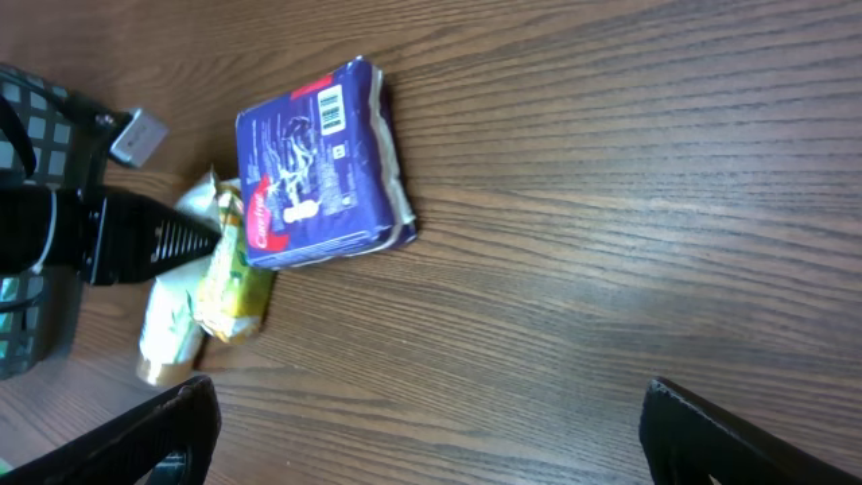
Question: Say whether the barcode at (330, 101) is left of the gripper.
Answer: Yes.

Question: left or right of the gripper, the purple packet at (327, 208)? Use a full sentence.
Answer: Relative to the gripper, the purple packet at (327, 208) is on the left.

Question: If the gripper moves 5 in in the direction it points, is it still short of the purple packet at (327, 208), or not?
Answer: Yes.

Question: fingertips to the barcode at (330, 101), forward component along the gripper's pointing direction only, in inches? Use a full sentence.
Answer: For the fingertips to be even with the barcode at (330, 101), the arm must advance 9.4 in.

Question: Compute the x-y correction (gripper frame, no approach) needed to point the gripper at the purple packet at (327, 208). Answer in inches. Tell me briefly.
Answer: Go 2.7 in to the left and 1.2 in down.

